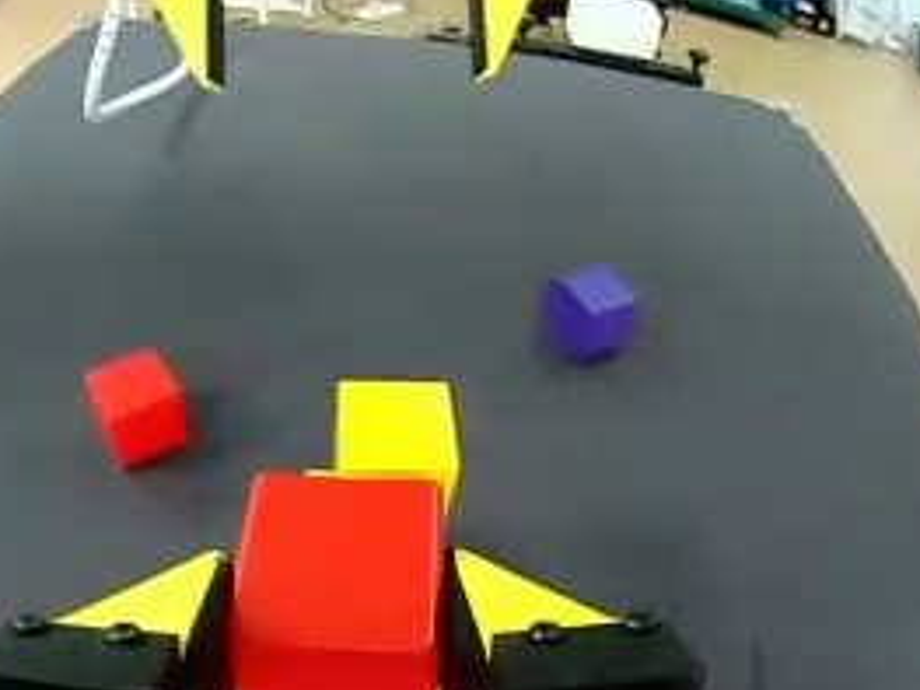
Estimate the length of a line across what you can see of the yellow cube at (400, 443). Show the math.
Real span ≈ 3.1 cm
Opposite edges: (337, 443), (456, 443)
Span in the image = 456 − 337 = 119 px
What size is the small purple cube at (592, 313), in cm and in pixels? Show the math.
Real span ≈ 4.3 cm
Opposite edges: (592, 267), (592, 359)
Span in the image = 359 − 267 = 92 px
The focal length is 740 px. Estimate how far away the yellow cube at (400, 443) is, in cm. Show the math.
Depth = focal length × real span ÷ span in the image = 740 × 3.1 ÷ 119 = 19.3 cm
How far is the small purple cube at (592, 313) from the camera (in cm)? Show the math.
Depth = focal length × real span ÷ span in the image = 740 × 4.3 ÷ 92 = 34.6 cm
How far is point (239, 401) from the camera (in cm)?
31.0
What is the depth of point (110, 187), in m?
0.430
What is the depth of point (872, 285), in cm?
40.1
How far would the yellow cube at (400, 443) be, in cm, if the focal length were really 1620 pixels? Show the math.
Depth = focal length × real span ÷ span in the image = 1620 × 3.1 ÷ 119 = 42.2 cm
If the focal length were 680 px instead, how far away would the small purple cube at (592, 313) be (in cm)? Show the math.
Depth = focal length × real span ÷ span in the image = 680 × 4.3 ÷ 92 = 31.8 cm
